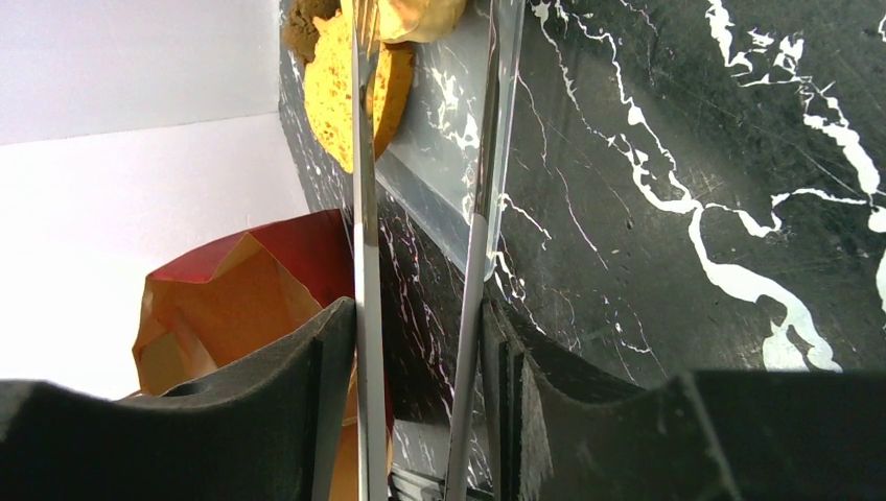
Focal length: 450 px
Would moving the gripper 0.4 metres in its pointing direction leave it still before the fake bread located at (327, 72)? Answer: No.
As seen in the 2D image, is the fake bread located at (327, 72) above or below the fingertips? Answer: Above.
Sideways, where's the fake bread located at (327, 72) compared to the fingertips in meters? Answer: Left: 0.077 metres.
